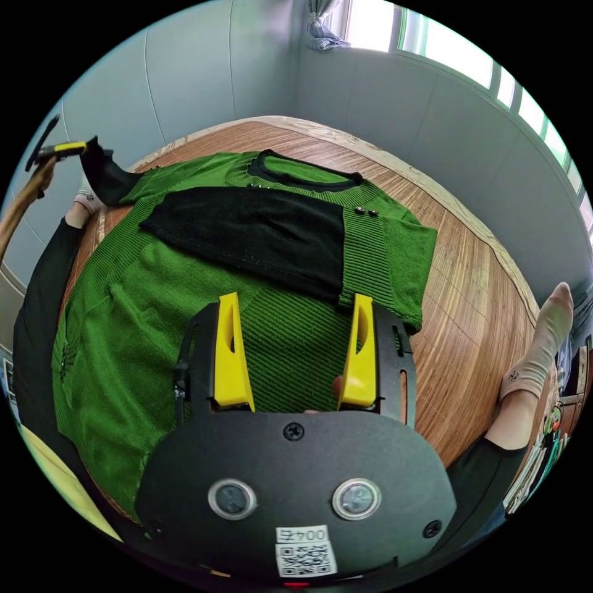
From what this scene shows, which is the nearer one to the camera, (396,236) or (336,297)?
(336,297)

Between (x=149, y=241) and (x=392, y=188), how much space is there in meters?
0.52

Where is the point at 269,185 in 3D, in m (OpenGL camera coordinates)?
(-0.053, 0.215, -0.276)

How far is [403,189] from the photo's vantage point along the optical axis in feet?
1.06

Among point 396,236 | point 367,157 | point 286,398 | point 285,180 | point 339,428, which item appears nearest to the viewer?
point 339,428

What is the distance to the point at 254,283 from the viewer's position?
0.20 metres

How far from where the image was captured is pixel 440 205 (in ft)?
1.05

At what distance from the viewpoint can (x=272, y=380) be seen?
0.16 metres

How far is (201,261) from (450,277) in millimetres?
394

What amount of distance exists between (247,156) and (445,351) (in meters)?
0.56

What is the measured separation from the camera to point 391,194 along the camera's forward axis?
0.31m

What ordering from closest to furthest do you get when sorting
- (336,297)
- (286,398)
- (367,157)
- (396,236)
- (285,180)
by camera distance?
(286,398) → (336,297) → (396,236) → (285,180) → (367,157)

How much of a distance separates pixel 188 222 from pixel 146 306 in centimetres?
14.7

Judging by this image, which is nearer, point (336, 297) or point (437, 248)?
point (336, 297)

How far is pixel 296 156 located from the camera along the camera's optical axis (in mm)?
351

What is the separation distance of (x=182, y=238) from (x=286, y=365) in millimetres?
233

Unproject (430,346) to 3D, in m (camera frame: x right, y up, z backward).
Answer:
(0.174, -0.060, -0.182)

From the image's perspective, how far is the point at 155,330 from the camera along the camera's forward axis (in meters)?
0.16

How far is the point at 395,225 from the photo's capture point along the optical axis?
0.24 meters

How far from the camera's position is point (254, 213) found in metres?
0.24

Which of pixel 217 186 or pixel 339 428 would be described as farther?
pixel 217 186

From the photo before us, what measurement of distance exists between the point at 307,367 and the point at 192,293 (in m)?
0.16

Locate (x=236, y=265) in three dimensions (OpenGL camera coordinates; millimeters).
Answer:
(-75, 42, -199)
